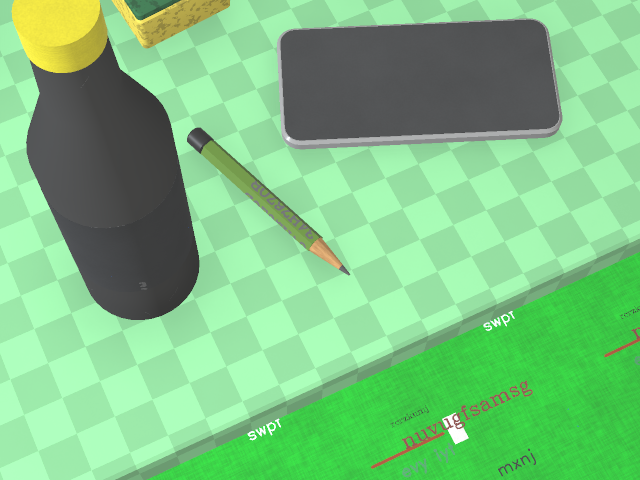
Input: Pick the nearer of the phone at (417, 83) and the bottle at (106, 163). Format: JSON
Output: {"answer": "bottle"}
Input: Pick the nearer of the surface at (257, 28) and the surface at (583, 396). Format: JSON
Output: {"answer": "surface at (257, 28)"}
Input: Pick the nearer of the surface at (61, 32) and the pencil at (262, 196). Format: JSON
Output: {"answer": "surface at (61, 32)"}
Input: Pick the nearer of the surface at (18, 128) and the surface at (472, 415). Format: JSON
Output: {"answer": "surface at (18, 128)"}
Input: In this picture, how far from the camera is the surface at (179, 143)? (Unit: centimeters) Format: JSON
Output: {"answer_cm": 64.7}
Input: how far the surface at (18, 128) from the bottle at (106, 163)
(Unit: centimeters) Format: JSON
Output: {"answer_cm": 20.4}
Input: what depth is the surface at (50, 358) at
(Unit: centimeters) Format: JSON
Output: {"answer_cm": 59.7}
